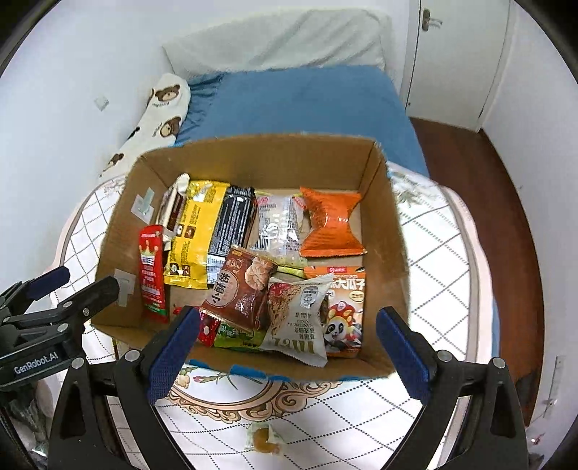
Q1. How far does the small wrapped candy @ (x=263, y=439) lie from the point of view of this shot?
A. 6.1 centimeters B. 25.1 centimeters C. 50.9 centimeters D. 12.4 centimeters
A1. B. 25.1 centimeters

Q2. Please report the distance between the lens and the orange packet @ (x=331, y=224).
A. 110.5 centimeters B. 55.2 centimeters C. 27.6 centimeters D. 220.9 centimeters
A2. C. 27.6 centimeters

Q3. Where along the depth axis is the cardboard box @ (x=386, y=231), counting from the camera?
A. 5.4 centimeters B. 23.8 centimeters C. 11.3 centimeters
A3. B. 23.8 centimeters

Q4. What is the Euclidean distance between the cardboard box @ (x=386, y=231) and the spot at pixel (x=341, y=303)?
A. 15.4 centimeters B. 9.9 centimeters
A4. B. 9.9 centimeters

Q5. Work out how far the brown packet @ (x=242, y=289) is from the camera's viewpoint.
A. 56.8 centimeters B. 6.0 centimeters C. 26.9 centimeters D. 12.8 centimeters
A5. C. 26.9 centimeters

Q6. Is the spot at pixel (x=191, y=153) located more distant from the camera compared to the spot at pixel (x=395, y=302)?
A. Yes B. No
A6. A. Yes

